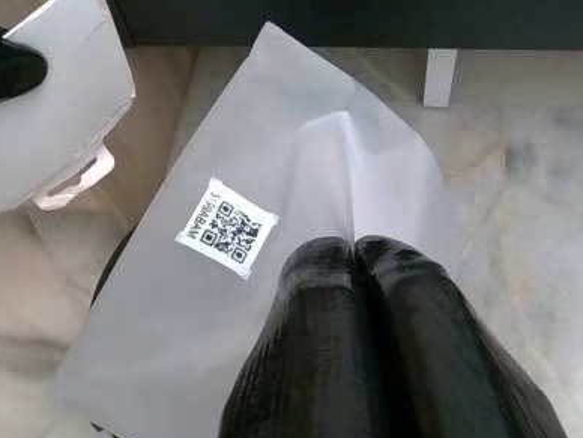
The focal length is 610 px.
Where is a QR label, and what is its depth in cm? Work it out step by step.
Pixel: (251, 237)
Endpoints: (195, 209), (261, 245)
Size in pixels = sqrt((261 - 195)^2 + (245 - 209)^2) = 75 px
Actual size ≈ 1.6 cm
Distance = focal length * actual size / size in pixels = 610 * 1.6 / 75 = 13.0 cm
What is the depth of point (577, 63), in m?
0.905
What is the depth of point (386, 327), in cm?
6.9
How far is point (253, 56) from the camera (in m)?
0.148
